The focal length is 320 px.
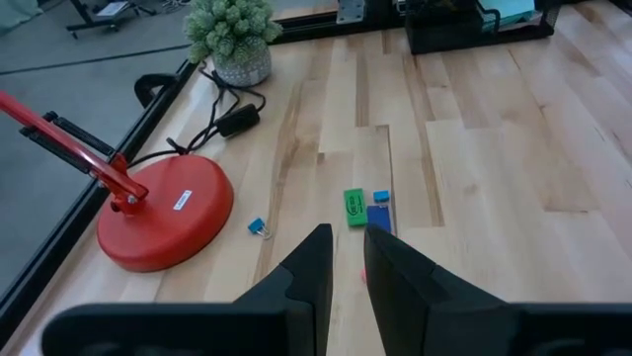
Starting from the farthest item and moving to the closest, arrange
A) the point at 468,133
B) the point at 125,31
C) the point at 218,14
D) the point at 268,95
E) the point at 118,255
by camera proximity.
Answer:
the point at 125,31 > the point at 268,95 > the point at 218,14 > the point at 468,133 > the point at 118,255

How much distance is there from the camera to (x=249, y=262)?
306mm

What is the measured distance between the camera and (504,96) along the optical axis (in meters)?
0.40

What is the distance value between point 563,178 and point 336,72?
34.1 cm

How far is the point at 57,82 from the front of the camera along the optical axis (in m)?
2.85

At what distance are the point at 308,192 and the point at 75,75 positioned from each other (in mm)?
3522

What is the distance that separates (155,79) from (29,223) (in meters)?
1.71

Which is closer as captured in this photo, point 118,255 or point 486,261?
point 486,261

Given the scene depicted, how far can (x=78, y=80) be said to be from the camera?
2.80 m

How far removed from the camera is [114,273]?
325 millimetres

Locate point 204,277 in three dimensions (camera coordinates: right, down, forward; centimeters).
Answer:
(-10.8, 9.1, 30.3)

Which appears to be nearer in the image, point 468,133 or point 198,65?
point 468,133

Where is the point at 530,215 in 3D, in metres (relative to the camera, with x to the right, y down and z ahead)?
(0.191, 0.030, 0.286)

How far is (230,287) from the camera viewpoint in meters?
0.29

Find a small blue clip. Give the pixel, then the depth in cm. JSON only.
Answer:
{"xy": [258, 227], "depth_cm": 32.6}

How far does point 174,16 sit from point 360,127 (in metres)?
3.93

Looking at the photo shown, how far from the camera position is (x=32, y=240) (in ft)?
5.15

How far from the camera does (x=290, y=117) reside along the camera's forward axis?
0.45m
